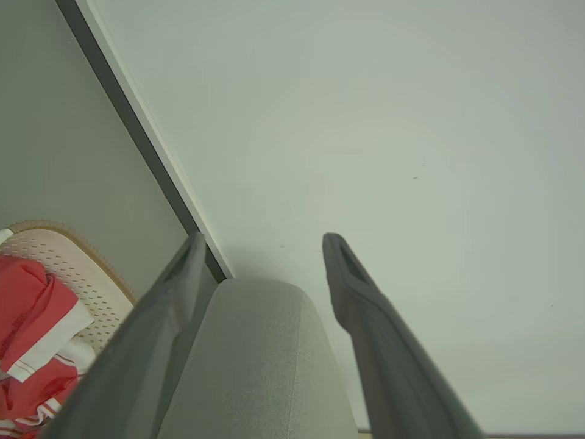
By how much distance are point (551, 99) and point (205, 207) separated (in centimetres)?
71.9

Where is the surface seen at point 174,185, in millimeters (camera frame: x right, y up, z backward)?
(-282, 83, -686)

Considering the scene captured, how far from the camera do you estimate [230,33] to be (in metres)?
0.512

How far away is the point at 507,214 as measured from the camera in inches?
23.88

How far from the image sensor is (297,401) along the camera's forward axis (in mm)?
538

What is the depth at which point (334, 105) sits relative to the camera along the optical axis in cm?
57.8

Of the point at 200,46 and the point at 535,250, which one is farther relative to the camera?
the point at 535,250

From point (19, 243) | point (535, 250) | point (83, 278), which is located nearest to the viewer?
point (19, 243)

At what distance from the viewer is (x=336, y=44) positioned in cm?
52.0

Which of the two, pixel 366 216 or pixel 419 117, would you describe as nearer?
pixel 419 117

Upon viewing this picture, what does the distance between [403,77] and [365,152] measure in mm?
148

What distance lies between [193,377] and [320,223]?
441mm

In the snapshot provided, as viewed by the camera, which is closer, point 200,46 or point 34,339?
point 34,339

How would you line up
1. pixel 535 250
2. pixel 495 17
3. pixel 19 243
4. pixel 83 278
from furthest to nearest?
pixel 535 250 → pixel 495 17 → pixel 83 278 → pixel 19 243

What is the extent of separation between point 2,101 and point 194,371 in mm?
579

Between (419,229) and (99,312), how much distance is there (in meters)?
0.682

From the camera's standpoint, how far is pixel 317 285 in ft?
2.805

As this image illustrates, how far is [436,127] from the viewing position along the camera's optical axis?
0.595 meters

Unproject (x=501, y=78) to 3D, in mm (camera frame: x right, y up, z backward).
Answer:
(360, 244, -540)

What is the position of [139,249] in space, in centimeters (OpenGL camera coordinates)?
(-35.4, -6.8, -64.9)

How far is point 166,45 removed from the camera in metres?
0.522

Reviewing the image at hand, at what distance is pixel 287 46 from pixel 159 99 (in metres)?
0.270

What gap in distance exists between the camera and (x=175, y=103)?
58.0 cm
